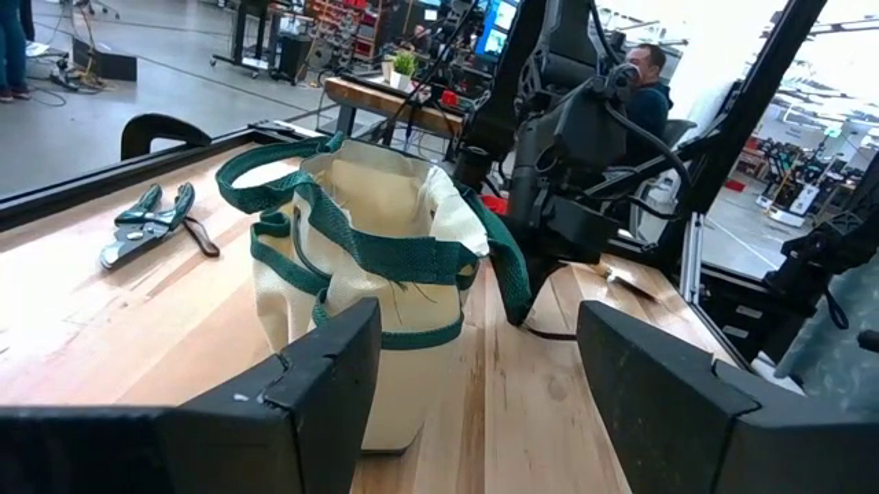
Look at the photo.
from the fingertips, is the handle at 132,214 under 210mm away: no
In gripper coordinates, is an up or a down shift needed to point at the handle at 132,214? down
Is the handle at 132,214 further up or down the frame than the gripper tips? up
